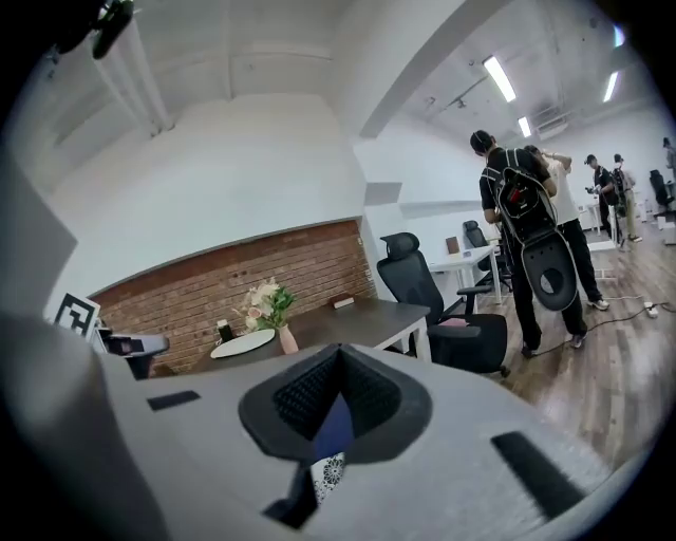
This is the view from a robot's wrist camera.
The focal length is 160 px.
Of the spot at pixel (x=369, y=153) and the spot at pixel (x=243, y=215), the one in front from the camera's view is the spot at pixel (x=243, y=215).
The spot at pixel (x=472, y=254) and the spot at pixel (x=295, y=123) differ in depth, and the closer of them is the spot at pixel (x=295, y=123).
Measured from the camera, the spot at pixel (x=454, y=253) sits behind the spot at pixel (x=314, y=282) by 0.58 meters.
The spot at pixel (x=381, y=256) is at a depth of 1.33 meters.
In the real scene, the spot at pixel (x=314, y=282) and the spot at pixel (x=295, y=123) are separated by 1.56 meters, point to point.
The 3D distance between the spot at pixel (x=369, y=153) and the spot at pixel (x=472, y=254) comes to 1.51 meters.
